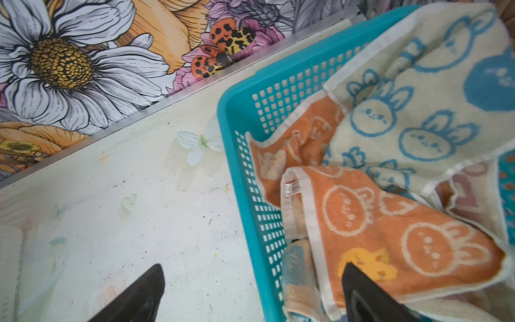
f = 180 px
**Cropping away the half of the image with the part of the orange bunny-print towel located at [426, 256], which half would be kept, left or right? Format: JSON**
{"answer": "left"}

**Say the orange bunny-print towel located at [426, 256] is blown leftward. Does it drift toward the middle or the edge of the image? Format: JSON**
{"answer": "the middle"}

